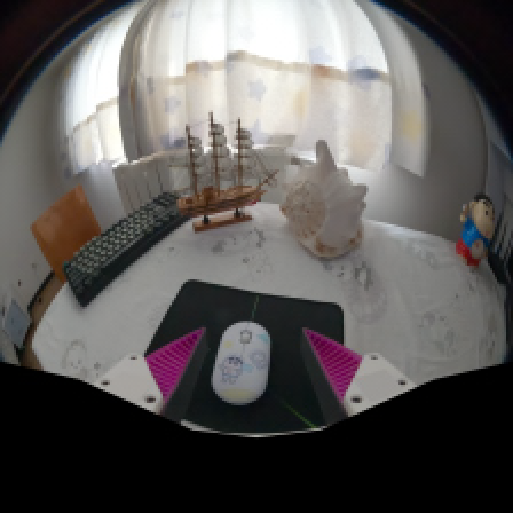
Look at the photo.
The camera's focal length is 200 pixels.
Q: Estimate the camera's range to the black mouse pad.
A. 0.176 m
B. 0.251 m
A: A.
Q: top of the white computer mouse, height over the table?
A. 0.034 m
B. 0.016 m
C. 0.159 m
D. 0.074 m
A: A.
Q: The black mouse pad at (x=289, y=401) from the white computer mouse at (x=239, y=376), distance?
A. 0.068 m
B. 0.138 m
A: A.
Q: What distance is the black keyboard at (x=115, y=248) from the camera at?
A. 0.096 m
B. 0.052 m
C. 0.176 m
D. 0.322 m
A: D.
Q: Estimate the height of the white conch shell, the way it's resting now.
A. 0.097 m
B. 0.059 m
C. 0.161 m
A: C.
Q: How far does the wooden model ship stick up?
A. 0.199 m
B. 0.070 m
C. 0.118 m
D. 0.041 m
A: A.
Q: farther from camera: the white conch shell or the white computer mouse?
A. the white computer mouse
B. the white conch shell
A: B.
